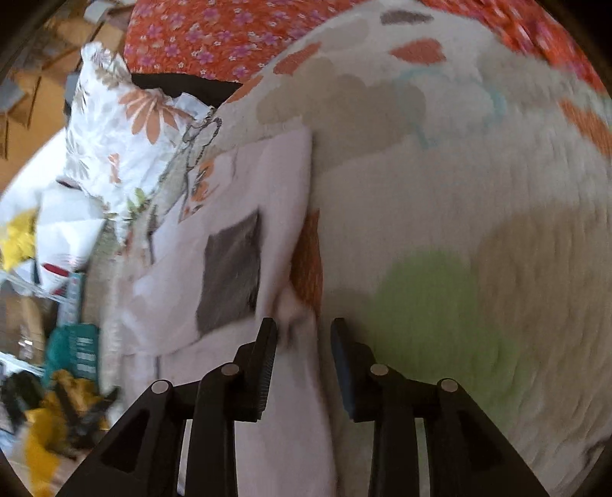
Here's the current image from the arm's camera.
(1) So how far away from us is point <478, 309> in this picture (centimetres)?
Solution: 8 centimetres
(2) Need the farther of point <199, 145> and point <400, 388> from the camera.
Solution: point <199, 145>
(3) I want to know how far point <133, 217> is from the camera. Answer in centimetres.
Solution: 49 centimetres
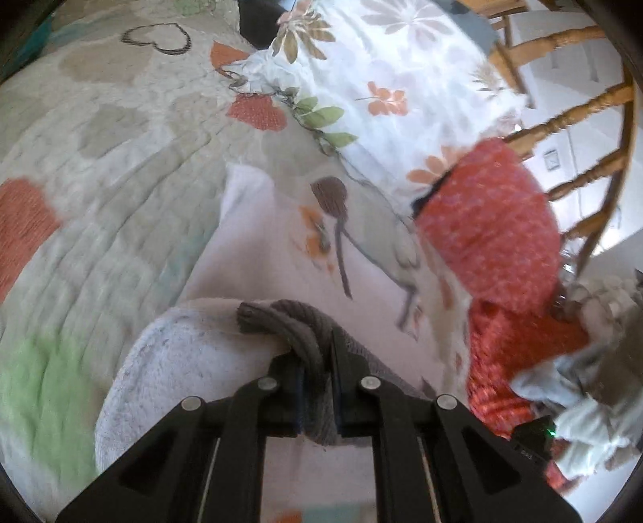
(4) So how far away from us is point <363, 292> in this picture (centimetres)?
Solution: 31 centimetres
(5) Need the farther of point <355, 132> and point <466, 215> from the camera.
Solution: point <466, 215>
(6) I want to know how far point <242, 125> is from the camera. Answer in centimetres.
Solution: 25 centimetres
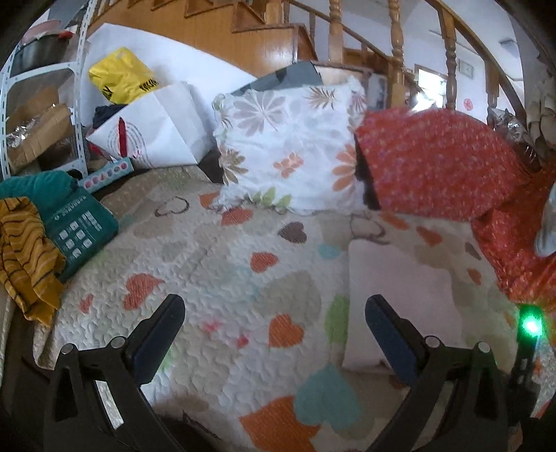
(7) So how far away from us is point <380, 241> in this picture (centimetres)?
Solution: 48 centimetres
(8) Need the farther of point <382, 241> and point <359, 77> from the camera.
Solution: point <359, 77>
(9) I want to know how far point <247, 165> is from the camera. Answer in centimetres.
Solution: 59 centimetres
